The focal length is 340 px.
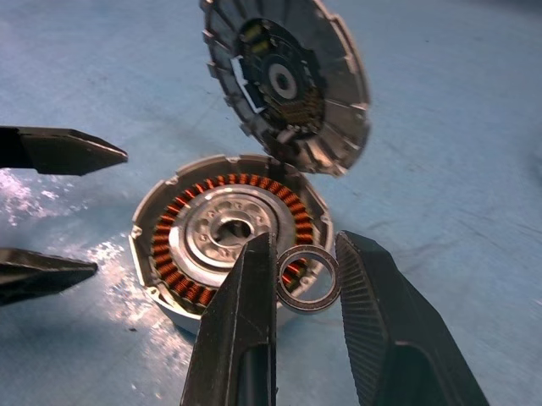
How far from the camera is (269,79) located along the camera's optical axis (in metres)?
0.15

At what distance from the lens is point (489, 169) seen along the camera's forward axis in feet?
0.73

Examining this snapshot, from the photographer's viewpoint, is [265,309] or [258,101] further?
[258,101]

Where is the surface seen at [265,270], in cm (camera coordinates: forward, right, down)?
(7.9, 0.0, 1.6)

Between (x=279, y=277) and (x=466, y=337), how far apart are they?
0.12 meters

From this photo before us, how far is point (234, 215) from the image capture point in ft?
0.55

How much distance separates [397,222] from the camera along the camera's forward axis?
0.20 meters

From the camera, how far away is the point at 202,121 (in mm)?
260

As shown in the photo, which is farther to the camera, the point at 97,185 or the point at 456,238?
the point at 97,185

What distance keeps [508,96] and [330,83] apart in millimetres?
238

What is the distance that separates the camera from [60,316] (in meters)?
0.17

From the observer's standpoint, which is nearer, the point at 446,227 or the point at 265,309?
the point at 265,309

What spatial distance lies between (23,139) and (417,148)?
24.5 centimetres

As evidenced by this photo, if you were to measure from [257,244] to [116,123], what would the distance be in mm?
217

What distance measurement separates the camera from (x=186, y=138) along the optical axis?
0.816 feet

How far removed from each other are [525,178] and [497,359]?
0.12 meters

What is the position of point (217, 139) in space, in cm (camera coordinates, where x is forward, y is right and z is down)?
(24.7, -3.5, -4.7)

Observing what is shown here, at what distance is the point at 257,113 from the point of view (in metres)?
0.17

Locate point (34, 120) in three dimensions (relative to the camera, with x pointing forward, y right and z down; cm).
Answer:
(26.9, -18.5, -6.7)

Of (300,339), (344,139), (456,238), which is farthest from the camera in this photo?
(456,238)

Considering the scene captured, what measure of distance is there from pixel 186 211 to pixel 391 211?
12.1cm

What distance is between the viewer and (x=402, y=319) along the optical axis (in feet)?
0.21

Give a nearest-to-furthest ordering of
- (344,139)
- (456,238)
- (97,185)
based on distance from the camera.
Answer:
(344,139)
(456,238)
(97,185)
